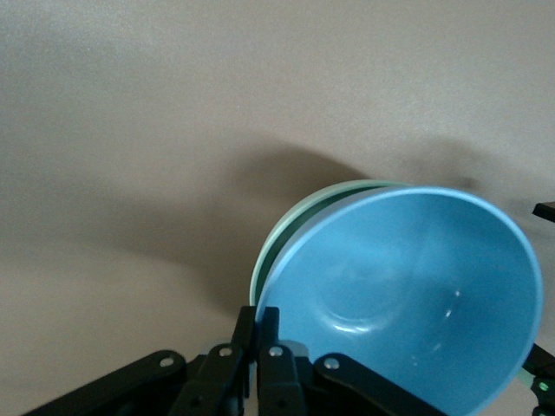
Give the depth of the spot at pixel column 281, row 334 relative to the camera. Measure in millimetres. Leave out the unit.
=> 182
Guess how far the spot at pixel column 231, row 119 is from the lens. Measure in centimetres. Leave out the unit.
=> 20.5
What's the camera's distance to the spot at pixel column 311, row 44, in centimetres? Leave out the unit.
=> 19.7
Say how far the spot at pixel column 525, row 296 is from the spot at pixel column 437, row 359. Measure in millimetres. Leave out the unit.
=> 59
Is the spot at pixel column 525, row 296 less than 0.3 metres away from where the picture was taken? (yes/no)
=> Yes
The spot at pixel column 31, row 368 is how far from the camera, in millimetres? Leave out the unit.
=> 245
